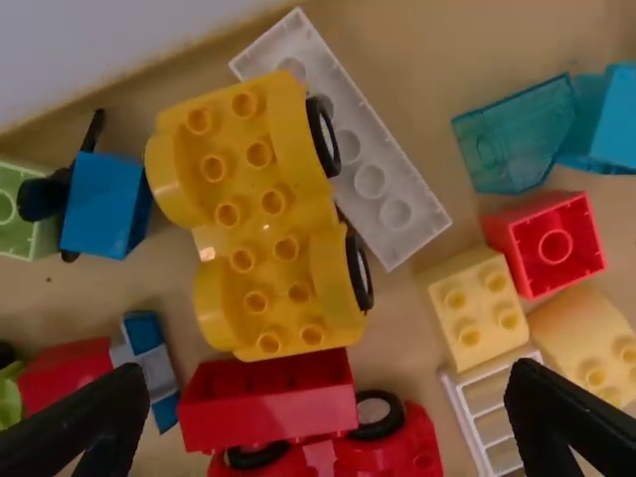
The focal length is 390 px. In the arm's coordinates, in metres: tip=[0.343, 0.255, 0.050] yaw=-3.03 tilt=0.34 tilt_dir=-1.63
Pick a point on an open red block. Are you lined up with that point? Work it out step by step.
Open red block: at (267, 402)
Going straight down, the gripper lands at: (320, 325)
Error right in the picture ≈ -0.019 m
Error up in the picture ≈ -0.029 m
Picture right, in the arm's axes = (cos(yaw), sin(yaw)) = (cos(-3.03), sin(-3.03)) = (-0.994, -0.111)
Picture up, in the arm's axes = (-sin(yaw), cos(yaw)) = (0.111, -0.994)
Move = error right × picture right + error up × picture up = -0.019 × (-0.994, -0.111) + (-0.029) × (0.111, -0.994) = (0.016, 0.031) m
New position = tip + move = (0.343, 0.255) + (0.016, 0.031) = (0.359, 0.286) m
Length of the move = √(0.016² + 0.031²) = 0.035 m
Lined up (within 0.02 m)? 0.035 ≥ 0.02, so no
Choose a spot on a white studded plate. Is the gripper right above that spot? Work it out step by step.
White studded plate: at (370, 179)
Going straight down, the gripper lands at: (320, 325)
Error right in the picture ≈ 0.021 m
Error up in the picture ≈ 0.052 m
Picture right, in the arm's axes = (cos(yaw), sin(yaw)) = (cos(-3.03), sin(-3.03)) = (-0.994, -0.111)
Picture up, in the arm's axes = (-sin(yaw), cos(yaw)) = (0.111, -0.994)
Move = error right × picture right + error up × picture up = 0.021 × (-0.994, -0.111) + 0.052 × (0.111, -0.994) = (-0.015, -0.054) m
New position = tip + move = (0.343, 0.255) + (-0.015, -0.054) = (0.328, 0.201) m
Length of the move = √((-0.015)² + (-0.054)²) = 0.056 m
Lined up (within 0.02 m)? 0.056 ≥ 0.02, so no
